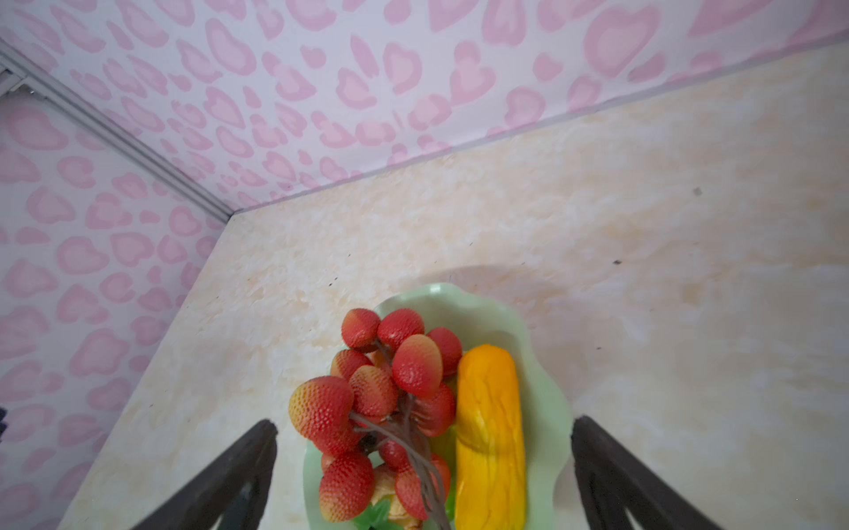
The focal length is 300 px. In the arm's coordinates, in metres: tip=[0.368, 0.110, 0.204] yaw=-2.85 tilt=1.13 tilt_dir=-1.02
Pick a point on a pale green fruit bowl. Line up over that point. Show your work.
Pale green fruit bowl: at (482, 321)
Going straight down, the gripper lands at: (517, 459)
Gap right in the picture: about -0.015 m
Gap up in the picture: about 0.100 m
Picture right, in the arm's axes = (cos(yaw), sin(yaw)) = (cos(-2.85), sin(-2.85)) = (-0.958, -0.287)
Picture up, in the arm's axes = (-sin(yaw), cos(yaw)) = (0.287, -0.958)
Move = gap right * picture right + gap up * picture up = -0.015 * (-0.958, -0.287) + 0.100 * (0.287, -0.958) = (0.043, -0.091) m
Goal = tip + move = (0.368, 0.110) + (0.043, -0.091) = (0.411, 0.019) m
Distance to move = sqrt(0.043^2 + (-0.091)^2) = 0.101 m
Lined up before moving (within 0.02 m)? 0.101 >= 0.02, so no
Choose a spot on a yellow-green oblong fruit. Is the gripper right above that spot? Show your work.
Yellow-green oblong fruit: at (491, 440)
Going straight down, the gripper lands at: (517, 459)
Gap right in the picture: about -0.014 m
Gap up in the picture: about 0.010 m
Picture right, in the arm's axes = (cos(yaw), sin(yaw)) = (cos(-2.85), sin(-2.85)) = (-0.958, -0.287)
Picture up, in the arm's axes = (-sin(yaw), cos(yaw)) = (0.287, -0.958)
Move = gap right * picture right + gap up * picture up = -0.014 * (-0.958, -0.287) + 0.010 * (0.287, -0.958) = (0.016, -0.006) m
Goal = tip + move = (0.368, 0.110) + (0.016, -0.006) = (0.384, 0.104) m
Distance to move = sqrt(0.016^2 + (-0.006)^2) = 0.017 m
Lined up (within 0.02 m)? 0.017 < 0.02, so yes
